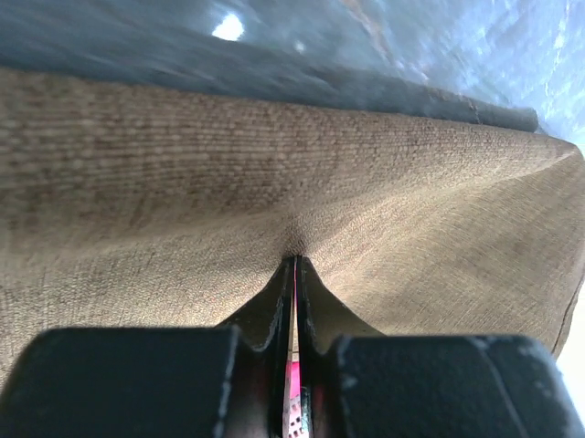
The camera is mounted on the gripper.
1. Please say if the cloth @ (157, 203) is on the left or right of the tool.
Left for the cloth @ (157, 203).
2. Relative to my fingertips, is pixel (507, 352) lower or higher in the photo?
In the photo, pixel (507, 352) appears lower than the fingertips.
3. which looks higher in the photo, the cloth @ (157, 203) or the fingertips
The cloth @ (157, 203) is higher in the photo.
